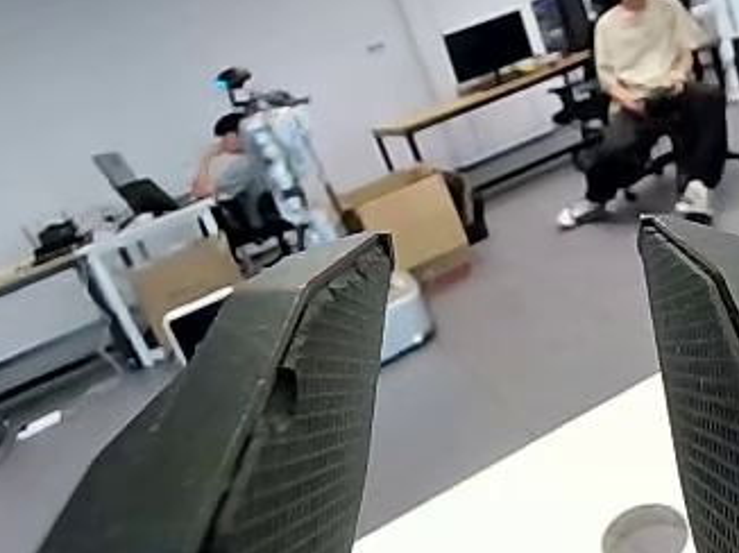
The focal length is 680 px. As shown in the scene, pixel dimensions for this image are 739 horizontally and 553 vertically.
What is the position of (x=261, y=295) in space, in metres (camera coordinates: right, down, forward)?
(-0.012, 0.002, 0.079)

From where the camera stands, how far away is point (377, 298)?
9.6 centimetres

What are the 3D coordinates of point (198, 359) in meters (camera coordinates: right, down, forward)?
(-0.016, 0.008, 0.071)

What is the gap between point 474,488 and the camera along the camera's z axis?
48.0 cm

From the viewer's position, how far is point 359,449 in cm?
8.7

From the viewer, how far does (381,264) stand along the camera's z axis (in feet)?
0.327

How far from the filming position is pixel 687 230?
0.083m

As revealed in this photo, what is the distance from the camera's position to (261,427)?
0.064 meters

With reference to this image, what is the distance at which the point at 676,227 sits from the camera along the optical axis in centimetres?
8.5

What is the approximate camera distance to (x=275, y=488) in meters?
0.066

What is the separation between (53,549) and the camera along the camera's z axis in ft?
0.196
